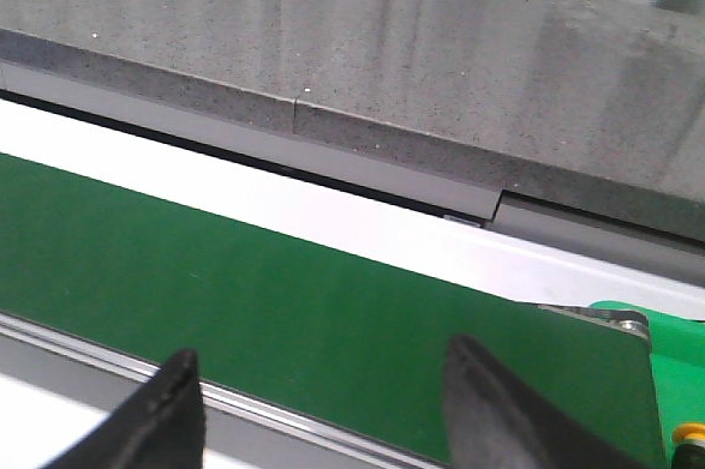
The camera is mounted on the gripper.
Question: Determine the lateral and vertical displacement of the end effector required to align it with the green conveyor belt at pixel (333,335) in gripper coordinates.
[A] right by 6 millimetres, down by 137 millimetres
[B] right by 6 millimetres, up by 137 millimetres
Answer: [A] right by 6 millimetres, down by 137 millimetres

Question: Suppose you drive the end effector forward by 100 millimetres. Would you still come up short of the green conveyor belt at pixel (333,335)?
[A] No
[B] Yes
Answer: [B] Yes

